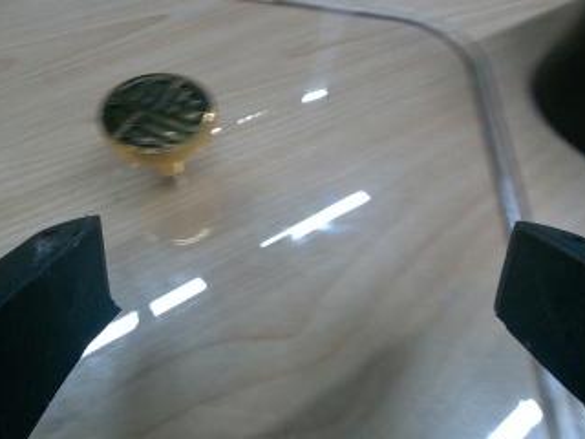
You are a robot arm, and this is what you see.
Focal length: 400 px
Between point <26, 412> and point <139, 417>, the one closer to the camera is point <26, 412>.
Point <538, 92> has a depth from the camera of 7.3 inches.
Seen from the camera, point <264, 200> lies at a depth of 5.5 inches.
